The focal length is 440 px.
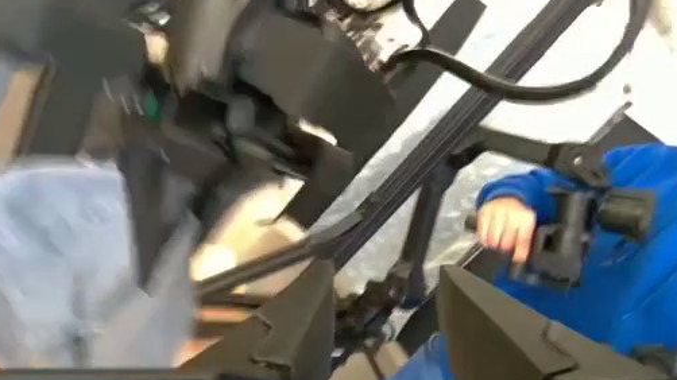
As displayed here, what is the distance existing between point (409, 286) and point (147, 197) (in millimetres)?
667

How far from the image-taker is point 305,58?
0.182 meters

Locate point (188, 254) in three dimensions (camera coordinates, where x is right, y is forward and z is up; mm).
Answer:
(-73, 215, -31)

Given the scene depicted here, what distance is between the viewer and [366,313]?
85.3 centimetres

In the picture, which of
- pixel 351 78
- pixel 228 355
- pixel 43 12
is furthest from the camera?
pixel 351 78

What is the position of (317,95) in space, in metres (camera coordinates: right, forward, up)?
(-0.008, 0.181, 0.039)

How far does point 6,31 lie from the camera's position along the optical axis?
0.153m

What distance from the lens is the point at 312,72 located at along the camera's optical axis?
180 mm

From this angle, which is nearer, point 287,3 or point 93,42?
point 93,42

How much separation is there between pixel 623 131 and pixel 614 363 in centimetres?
242.0

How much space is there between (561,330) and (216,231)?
186 mm

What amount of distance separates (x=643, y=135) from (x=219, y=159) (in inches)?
92.93

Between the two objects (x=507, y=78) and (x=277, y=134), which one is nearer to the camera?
(x=277, y=134)

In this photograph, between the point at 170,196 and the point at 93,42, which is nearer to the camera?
the point at 93,42

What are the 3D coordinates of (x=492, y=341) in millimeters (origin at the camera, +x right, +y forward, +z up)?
(27, 73, -26)

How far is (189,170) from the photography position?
0.202m

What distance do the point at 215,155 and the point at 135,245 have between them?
5.3 cm

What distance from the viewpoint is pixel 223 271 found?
561 mm

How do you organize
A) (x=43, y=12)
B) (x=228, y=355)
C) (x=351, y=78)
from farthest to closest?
(x=351, y=78) → (x=43, y=12) → (x=228, y=355)

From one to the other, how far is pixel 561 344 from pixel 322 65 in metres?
0.142

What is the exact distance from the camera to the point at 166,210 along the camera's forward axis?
0.668 feet

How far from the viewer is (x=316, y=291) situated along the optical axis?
0.279 feet

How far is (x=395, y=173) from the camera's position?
0.578 metres
